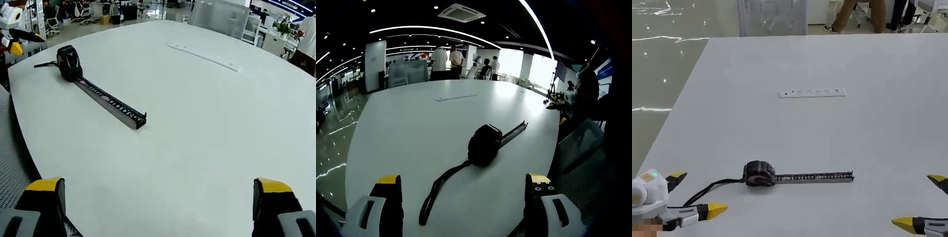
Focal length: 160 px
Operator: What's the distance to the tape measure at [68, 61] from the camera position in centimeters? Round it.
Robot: approx. 34 cm
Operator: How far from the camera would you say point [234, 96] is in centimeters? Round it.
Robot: approx. 38 cm
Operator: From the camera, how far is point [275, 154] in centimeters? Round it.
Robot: approx. 25 cm
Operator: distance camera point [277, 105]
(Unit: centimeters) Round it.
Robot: approx. 38 cm
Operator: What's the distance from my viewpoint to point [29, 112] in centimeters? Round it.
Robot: approx. 28 cm
